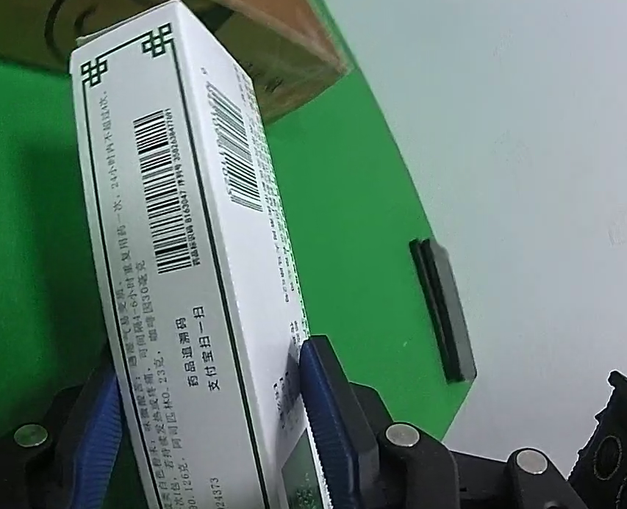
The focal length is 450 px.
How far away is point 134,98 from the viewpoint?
104 millimetres

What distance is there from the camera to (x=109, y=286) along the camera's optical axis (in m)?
0.103

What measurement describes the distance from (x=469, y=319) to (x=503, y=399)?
0.495ft

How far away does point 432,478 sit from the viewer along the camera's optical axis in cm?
7.1

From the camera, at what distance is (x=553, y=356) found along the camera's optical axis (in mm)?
653

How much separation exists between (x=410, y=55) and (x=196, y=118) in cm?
75.7

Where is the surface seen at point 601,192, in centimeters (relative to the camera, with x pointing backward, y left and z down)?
(-60.8, -46.2, -8.6)

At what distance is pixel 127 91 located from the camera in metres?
0.104

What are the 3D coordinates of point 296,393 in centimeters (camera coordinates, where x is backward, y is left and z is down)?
(-11.8, 0.4, 3.7)

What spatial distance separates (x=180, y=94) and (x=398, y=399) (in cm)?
34.7

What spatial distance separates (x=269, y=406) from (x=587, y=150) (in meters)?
0.712

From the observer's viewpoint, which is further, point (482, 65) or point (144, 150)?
point (482, 65)

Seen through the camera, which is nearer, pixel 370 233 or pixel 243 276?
pixel 243 276

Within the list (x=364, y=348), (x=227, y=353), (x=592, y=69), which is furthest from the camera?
(x=592, y=69)

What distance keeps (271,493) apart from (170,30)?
0.119 m

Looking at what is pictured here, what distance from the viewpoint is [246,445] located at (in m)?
0.097

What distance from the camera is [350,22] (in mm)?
807

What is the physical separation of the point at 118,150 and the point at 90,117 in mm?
14

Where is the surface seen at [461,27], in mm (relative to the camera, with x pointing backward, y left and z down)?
(-704, -279, -387)

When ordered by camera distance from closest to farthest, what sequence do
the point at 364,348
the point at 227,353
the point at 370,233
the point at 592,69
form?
the point at 227,353
the point at 364,348
the point at 370,233
the point at 592,69

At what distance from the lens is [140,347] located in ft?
0.333

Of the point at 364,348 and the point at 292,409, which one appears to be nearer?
the point at 292,409

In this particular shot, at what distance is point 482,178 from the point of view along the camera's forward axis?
2.324ft
